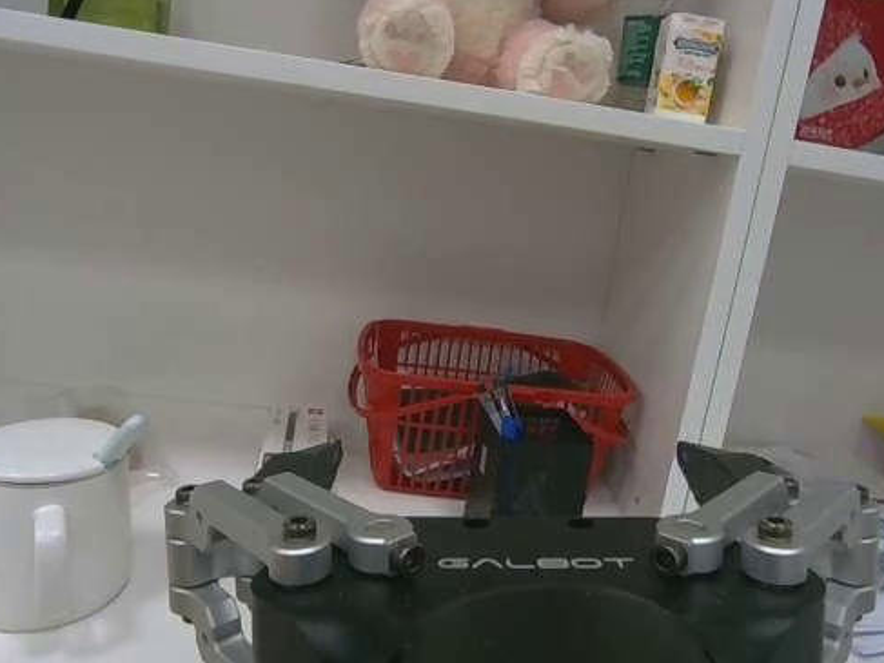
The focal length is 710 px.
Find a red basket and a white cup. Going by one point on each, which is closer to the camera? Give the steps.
Red basket: pixel (425, 395), depth ≈ 59.1 cm
White cup: pixel (42, 551), depth ≈ 36.8 cm
Compare the depths: 36.8 < 59.1
Closer to the camera: white cup
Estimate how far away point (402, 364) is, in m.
0.75
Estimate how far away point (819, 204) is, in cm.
77.6
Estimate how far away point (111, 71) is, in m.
0.67
